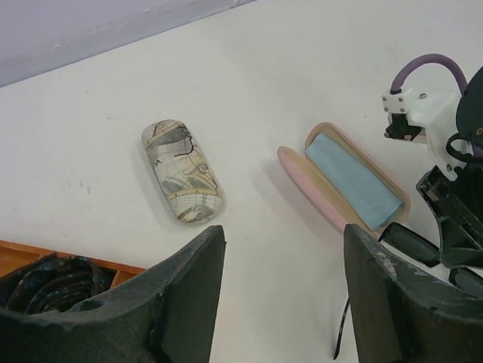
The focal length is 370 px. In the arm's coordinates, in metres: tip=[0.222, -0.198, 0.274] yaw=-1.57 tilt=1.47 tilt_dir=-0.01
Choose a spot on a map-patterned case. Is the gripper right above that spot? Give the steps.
Map-patterned case: at (190, 186)
Where the gripper would land: (281, 348)
Gap right in the picture ≈ -0.106 m
Gap up in the picture ≈ 0.169 m
Picture right, in the arm's axes = (cos(yaw), sin(yaw)) = (cos(-1.57), sin(-1.57)) = (0.001, -1.000)
Picture up, in the arm's axes = (-sin(yaw), cos(yaw)) = (1.000, 0.001)
Move = gap right × picture right + gap up × picture up = -0.106 × (0.001, -1.000) + 0.169 × (1.000, 0.001) = (0.169, 0.106) m
Target = tip + move = (0.222, -0.198) + (0.169, 0.106) = (0.391, -0.092) m
Length of the move = √(0.169² + 0.106²) = 0.199 m
Lined up (within 0.02 m)? 0.199 ≥ 0.02, so no
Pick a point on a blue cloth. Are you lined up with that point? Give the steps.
Blue cloth: at (374, 204)
Where the gripper would land: (281, 348)
Gap right in the picture ≈ 0.109 m
Gap up in the picture ≈ 0.152 m
Picture right, in the arm's axes = (cos(yaw), sin(yaw)) = (cos(-1.57), sin(-1.57)) = (0.001, -1.000)
Picture up, in the arm's axes = (-sin(yaw), cos(yaw)) = (1.000, 0.001)
Move = gap right × picture right + gap up × picture up = 0.109 × (0.001, -1.000) + 0.152 × (1.000, 0.001) = (0.152, -0.109) m
Target = tip + move = (0.222, -0.198) + (0.152, -0.109) = (0.374, -0.307) m
Length of the move = √(0.152² + (-0.109)²) = 0.187 m
Lined up (within 0.02 m)? 0.187 ≥ 0.02, so no
